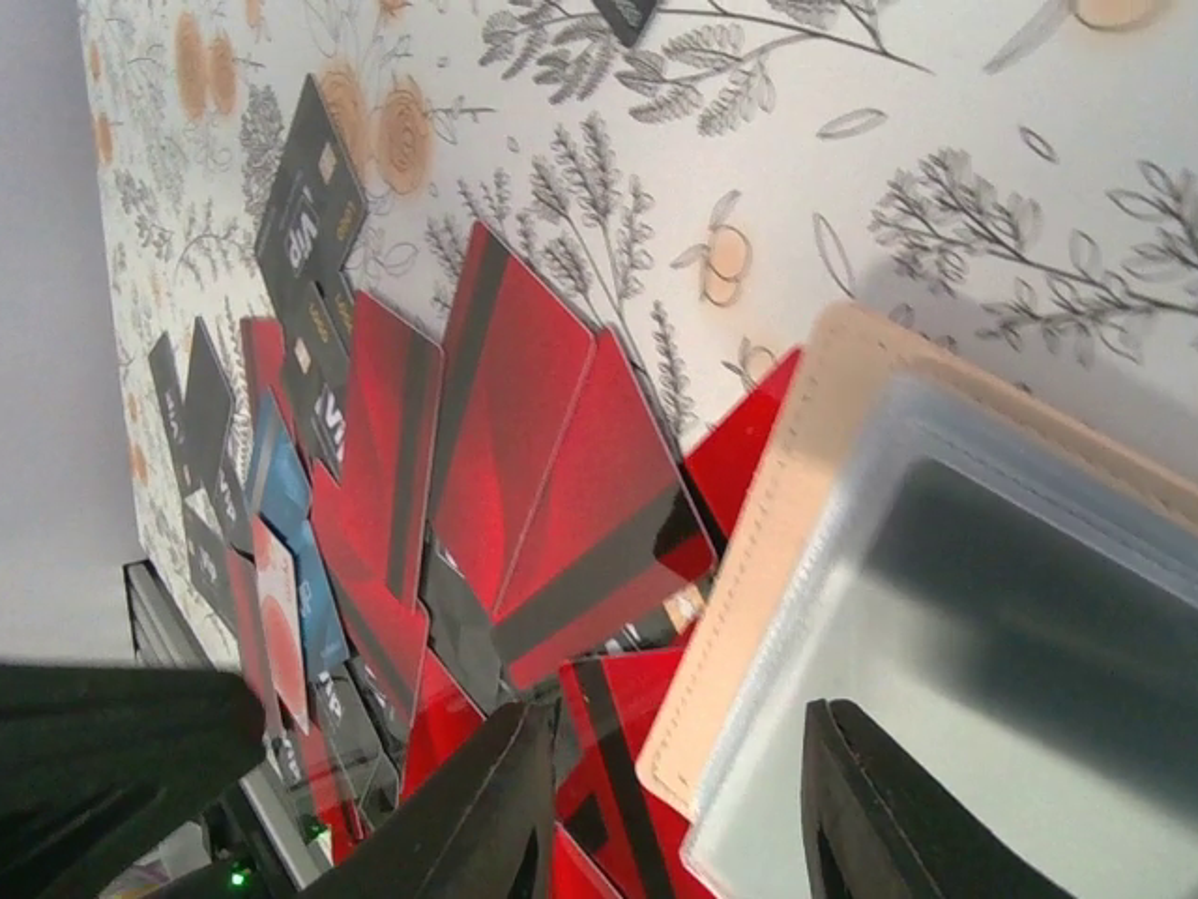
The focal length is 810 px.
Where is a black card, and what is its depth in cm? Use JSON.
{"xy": [163, 364], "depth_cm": 43.8}
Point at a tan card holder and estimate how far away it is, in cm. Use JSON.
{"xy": [863, 347], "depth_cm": 11.3}
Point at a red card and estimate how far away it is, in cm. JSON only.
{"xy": [517, 345], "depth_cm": 18.5}
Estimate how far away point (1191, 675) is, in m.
0.085
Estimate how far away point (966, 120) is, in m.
0.105
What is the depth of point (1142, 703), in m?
0.089
